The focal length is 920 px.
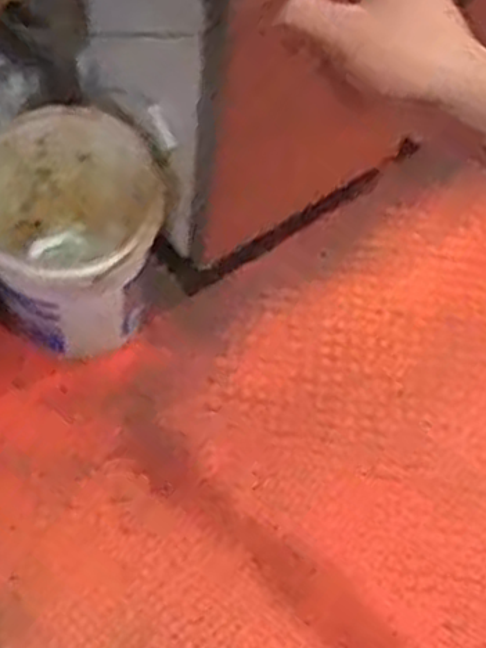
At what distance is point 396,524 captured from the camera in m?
1.635

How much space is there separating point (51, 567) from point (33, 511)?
0.392ft

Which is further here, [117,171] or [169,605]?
[117,171]

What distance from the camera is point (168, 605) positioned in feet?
5.012

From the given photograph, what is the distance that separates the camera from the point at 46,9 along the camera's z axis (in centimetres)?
151.7

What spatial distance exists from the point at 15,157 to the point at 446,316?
85.5 cm

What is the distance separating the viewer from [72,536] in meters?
1.577

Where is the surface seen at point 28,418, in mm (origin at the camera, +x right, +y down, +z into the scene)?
(-403, 178, 1701)

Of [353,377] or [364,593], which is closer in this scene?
[364,593]

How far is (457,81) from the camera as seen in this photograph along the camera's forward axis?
52.1 centimetres

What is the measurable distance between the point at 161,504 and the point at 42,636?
1.051 feet

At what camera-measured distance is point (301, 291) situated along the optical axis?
6.185 feet

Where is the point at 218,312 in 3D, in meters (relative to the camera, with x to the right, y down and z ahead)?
(-0.051, -0.019, 1.853)

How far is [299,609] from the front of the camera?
1.559m

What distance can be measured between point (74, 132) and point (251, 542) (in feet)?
2.588

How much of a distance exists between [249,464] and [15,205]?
63.1 centimetres

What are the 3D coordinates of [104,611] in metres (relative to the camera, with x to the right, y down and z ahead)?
(-0.232, 0.485, 1.501)

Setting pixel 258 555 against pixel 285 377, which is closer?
pixel 258 555

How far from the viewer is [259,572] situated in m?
1.583

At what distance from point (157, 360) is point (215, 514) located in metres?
0.326

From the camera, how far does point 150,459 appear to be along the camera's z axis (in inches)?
66.78
